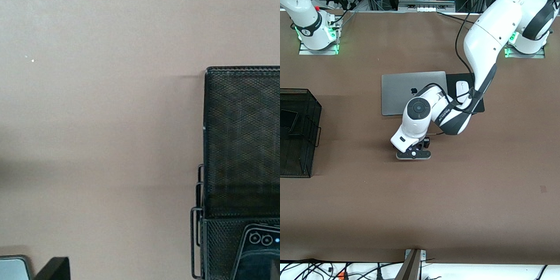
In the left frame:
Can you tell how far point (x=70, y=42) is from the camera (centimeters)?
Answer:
46.4
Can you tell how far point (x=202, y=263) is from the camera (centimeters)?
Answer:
36.3
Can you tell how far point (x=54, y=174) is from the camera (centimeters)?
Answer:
52.0
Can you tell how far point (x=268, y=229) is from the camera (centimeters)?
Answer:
33.8
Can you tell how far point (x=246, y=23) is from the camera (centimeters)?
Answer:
41.6
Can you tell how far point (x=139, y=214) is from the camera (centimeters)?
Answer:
51.4
